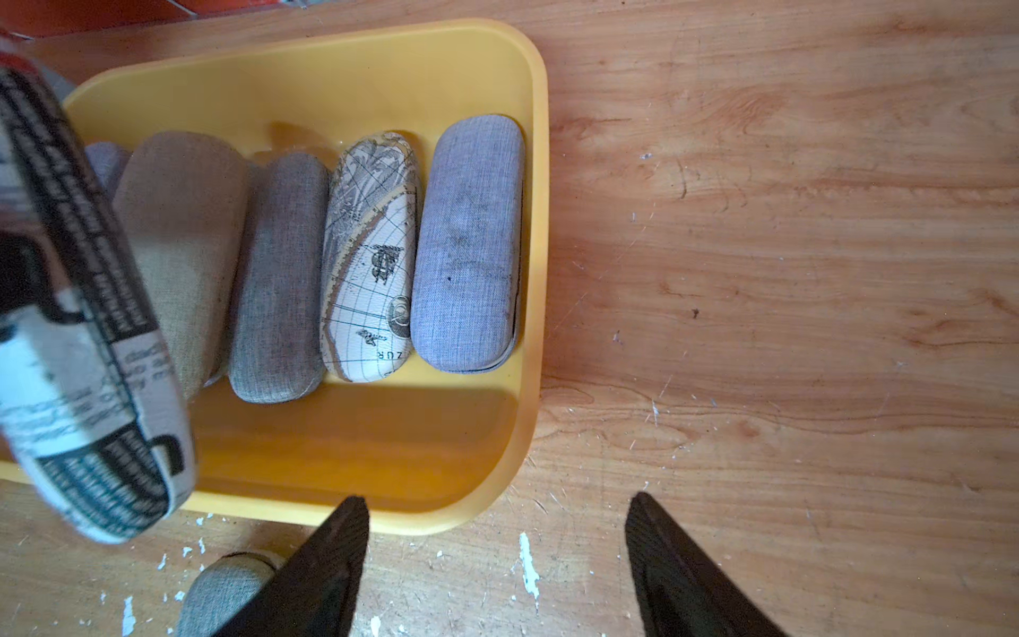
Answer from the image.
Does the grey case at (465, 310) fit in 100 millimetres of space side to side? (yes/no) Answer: yes
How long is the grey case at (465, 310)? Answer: roughly 154 millimetres
